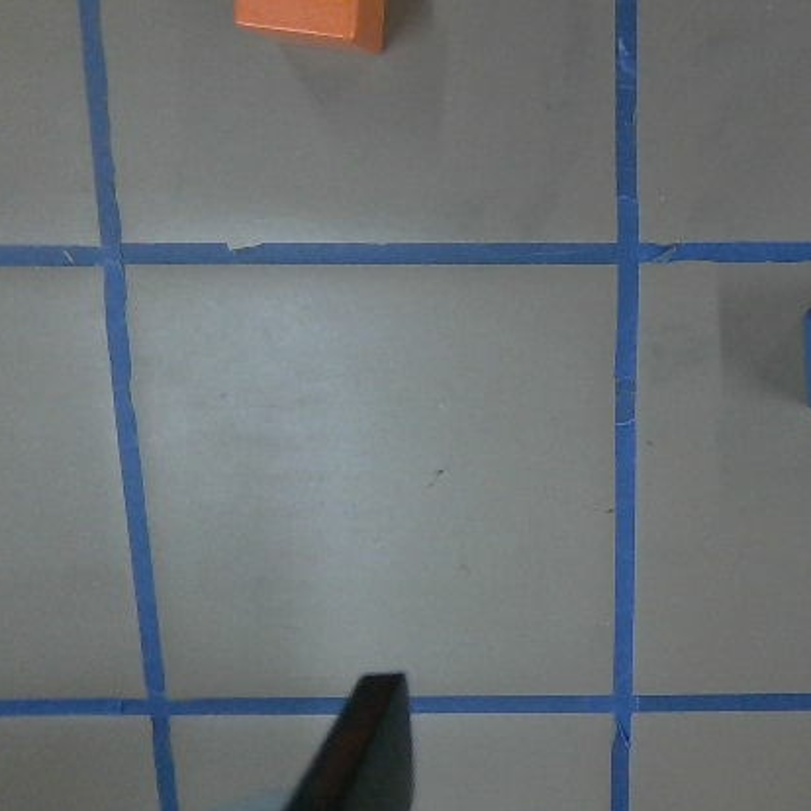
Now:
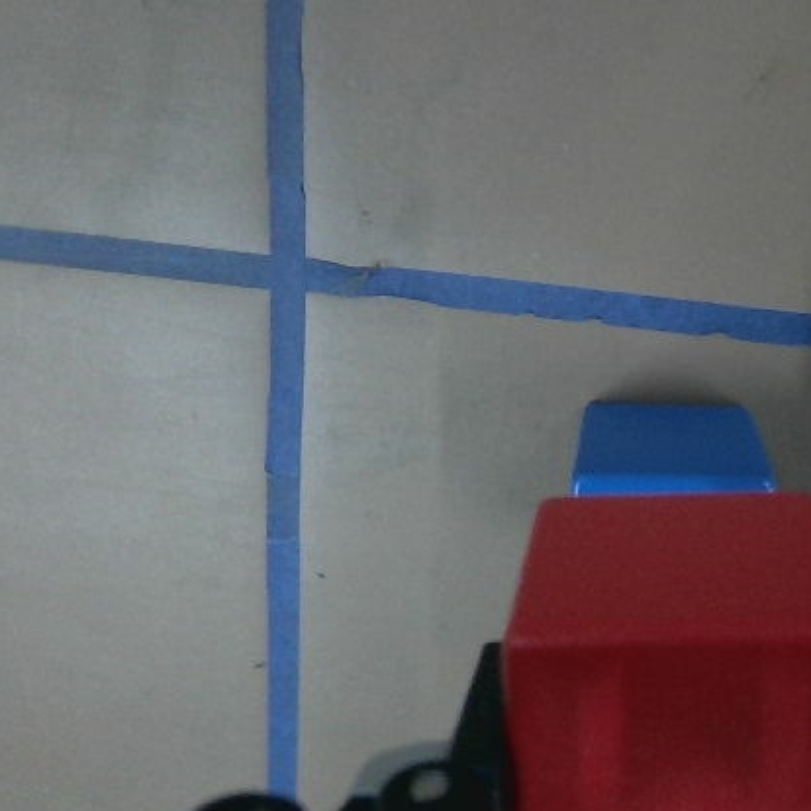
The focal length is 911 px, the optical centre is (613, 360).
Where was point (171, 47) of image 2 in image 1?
[563, 132]
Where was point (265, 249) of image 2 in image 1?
[615, 240]
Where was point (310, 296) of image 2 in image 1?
[641, 265]
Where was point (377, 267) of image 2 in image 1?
[680, 243]
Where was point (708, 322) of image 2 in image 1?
out of view
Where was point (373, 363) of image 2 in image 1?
[678, 302]
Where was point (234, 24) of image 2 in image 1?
[598, 115]
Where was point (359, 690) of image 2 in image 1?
[673, 521]
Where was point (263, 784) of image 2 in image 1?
[611, 599]
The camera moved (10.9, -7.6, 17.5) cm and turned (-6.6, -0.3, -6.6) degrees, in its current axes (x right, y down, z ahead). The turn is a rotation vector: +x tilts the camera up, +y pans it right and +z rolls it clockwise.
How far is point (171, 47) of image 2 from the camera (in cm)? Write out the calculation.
In image 1: (563, 132)
Lens distortion: small
Corrected for the turn = (563, 132) rotated by (6.6, 0.3, 6.6) degrees = (600, 13)
Parallax in x = 600 - 171 = 429 px
Pixels from centre = 600 - 613 = -13 px
Depth = (focal length · move right - pixels from centre · move ahead) / parallax = (911 · 10.9 - (-13) · 17.5) / 429 = (9929.9 - (-227.5)) / 429 = 10157.4 / 429 = 23.7 cm
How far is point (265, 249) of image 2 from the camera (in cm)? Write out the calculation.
In image 1: (615, 240)
Lens distortion: small
Corrected for the turn = (615, 240) rotated by (6.6, 0.3, 6.6) degrees = (640, 133)
Parallax in x = 640 - 265 = 375 px
Pixels from centre = 640 - 613 = 27 px
Depth = (focal length · move right - pixels from centre · move ahead) / parallax = (911 · 10.9 - 27 · 17.5) / 375 = (9929.9 - 472.5) / 375 = 9457.4 / 375 = 25.2 cm
